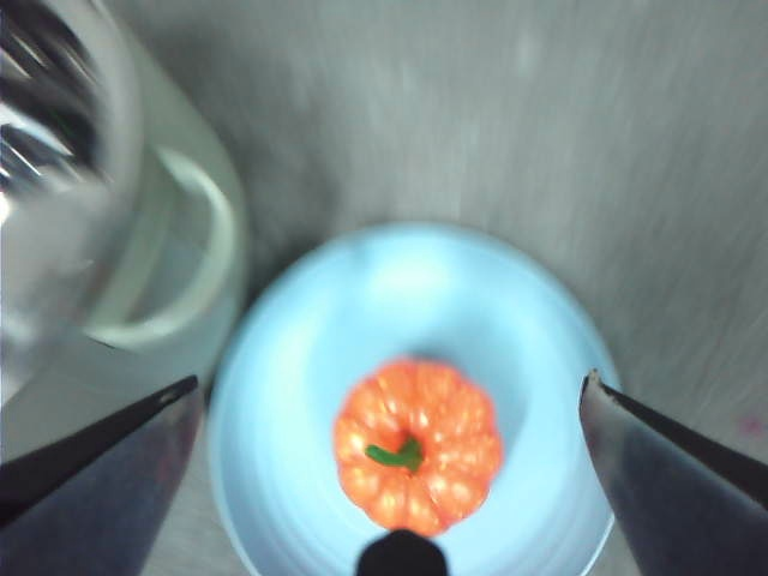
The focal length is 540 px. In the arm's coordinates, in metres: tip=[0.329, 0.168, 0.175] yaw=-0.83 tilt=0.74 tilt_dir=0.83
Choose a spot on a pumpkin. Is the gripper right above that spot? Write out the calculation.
Pumpkin: at (417, 445)
Going straight down, the gripper lands at: (410, 435)
Error right in the picture ≈ 0.003 m
Error up in the picture ≈ -0.004 m
Picture right, in the arm's axes = (cos(yaw), sin(yaw)) = (cos(-0.83), sin(-0.83)) = (0.675, -0.738)
Picture up, in the arm's axes = (-sin(yaw), cos(yaw)) = (0.738, 0.675)
Move = error right × picture right + error up × picture up = 0.003 × (0.675, -0.738) + (-0.004) × (0.738, 0.675) = (-0.001, -0.005) m
New position = tip + move = (0.329, 0.168) + (-0.001, -0.005) = (0.328, 0.163) m
Distance to move = √((-0.001)² + (-0.005)²) = 0.005 m
Lined up (within 0.02 m)? 0.005 < 0.02, so yes
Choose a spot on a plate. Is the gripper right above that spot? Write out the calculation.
Plate: at (384, 289)
Going straight down, the gripper lands at: (410, 435)
Error right in the picture ≈ -0.017 m
Error up in the picture ≈ 0.086 m
Picture right, in the arm's axes = (cos(yaw), sin(yaw)) = (cos(-0.83), sin(-0.83)) = (0.675, -0.738)
Picture up, in the arm's axes = (-sin(yaw), cos(yaw)) = (0.738, 0.675)
Move = error right × picture right + error up × picture up = -0.017 × (0.675, -0.738) + 0.086 × (0.738, 0.675) = (0.052, 0.071) m
New position = tip + move = (0.329, 0.168) + (0.052, 0.071) = (0.381, 0.239) m
Distance to move = √(0.052² + 0.071²) = 0.088 m
Lined up (within 0.02 m)? 0.088 ≥ 0.02, so no
